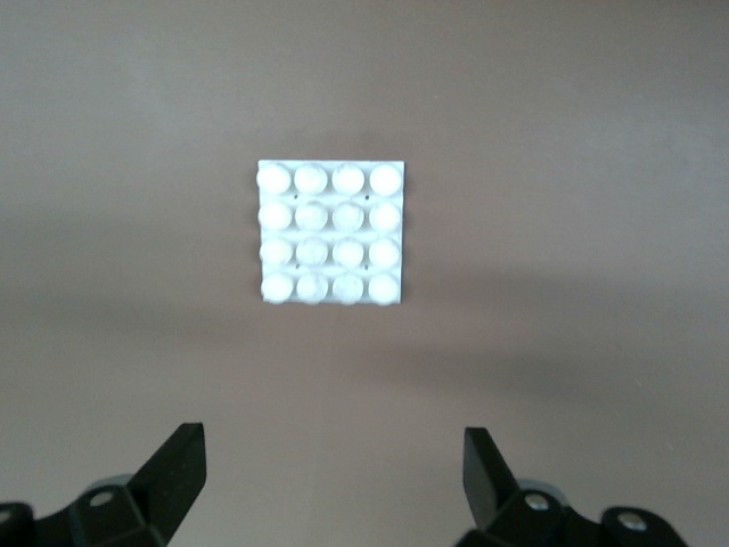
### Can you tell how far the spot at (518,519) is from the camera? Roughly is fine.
10 centimetres

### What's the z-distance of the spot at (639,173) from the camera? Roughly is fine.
38 centimetres

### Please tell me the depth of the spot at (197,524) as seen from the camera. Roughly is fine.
47 centimetres

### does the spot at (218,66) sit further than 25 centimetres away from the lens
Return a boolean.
true

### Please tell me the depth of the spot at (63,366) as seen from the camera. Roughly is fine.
43 centimetres

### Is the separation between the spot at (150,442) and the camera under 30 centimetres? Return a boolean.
false

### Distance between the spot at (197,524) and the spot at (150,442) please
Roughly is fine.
10 centimetres

